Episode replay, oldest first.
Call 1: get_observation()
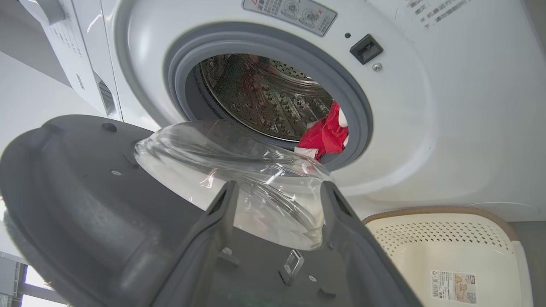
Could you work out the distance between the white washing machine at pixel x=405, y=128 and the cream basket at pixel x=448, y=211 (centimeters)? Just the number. 22.4
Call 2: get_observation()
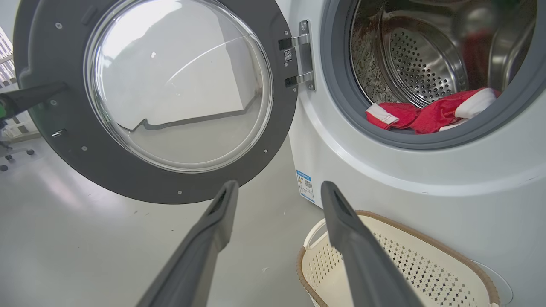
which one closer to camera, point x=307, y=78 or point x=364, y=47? point x=307, y=78
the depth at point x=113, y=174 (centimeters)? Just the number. 36.2
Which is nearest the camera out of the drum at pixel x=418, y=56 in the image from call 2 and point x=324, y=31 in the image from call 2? point x=324, y=31 in the image from call 2
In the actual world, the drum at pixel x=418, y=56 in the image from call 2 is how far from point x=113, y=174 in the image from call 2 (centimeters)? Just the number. 83.1
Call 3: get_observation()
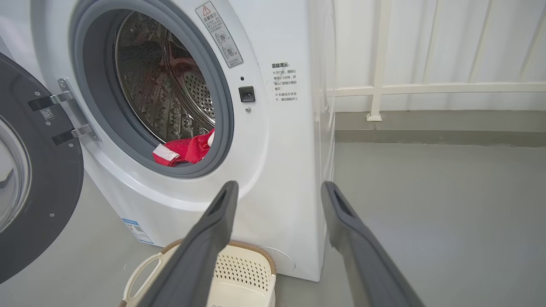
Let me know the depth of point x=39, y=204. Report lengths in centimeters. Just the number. 39.6
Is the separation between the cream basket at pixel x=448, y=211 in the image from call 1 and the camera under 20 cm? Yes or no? no
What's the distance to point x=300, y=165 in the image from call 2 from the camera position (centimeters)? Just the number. 66.5
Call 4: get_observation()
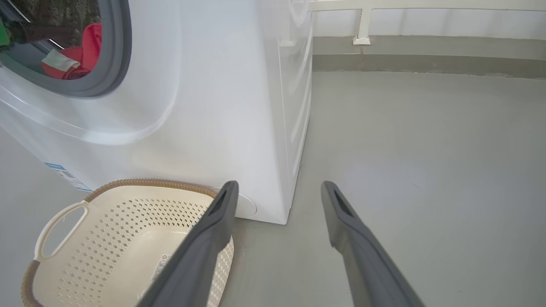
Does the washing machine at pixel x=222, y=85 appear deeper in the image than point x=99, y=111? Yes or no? no
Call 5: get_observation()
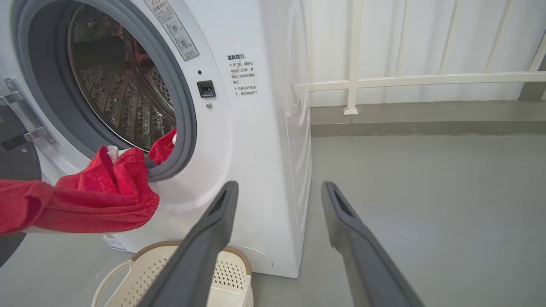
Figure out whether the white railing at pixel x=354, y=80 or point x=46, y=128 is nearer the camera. point x=46, y=128
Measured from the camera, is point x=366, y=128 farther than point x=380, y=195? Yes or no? yes
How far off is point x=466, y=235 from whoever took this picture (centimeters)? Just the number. 56.3
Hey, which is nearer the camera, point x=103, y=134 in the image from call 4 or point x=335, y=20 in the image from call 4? point x=103, y=134 in the image from call 4
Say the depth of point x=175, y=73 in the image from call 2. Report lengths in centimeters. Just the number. 35.4
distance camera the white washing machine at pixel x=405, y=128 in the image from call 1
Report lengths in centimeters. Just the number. 26.7
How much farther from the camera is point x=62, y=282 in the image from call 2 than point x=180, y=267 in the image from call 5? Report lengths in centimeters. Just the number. 56.5
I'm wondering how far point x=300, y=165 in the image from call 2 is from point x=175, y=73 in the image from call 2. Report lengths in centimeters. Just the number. 42.7
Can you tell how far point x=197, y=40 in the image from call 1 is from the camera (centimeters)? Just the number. 23.9
